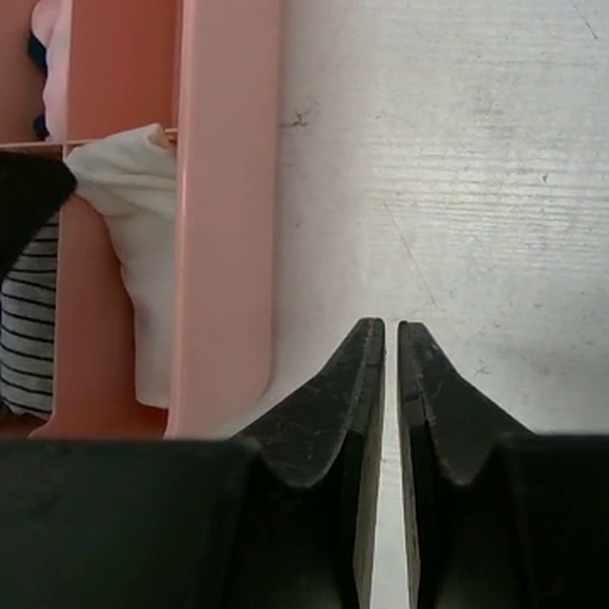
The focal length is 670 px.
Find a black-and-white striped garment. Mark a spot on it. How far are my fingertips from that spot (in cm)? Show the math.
Where the fingertips would meet: pixel (378, 324), depth ≈ 14.9 cm
Black-and-white striped garment: pixel (27, 294), depth ≈ 25.6 cm
Ahead = object depth - fingertip depth = 25.6 - 14.9 = 10.7 cm
Right of the fingertips ≈ -13.8 cm
Down from the fingertips ≈ 0.2 cm
Straight-line distance = √(ahead² + right² + down²) = √(10.7² + (-13.8)² + 0.2²) = 17.5 cm
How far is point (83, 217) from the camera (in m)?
0.254
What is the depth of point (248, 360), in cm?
26.3
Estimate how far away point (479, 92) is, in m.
0.271
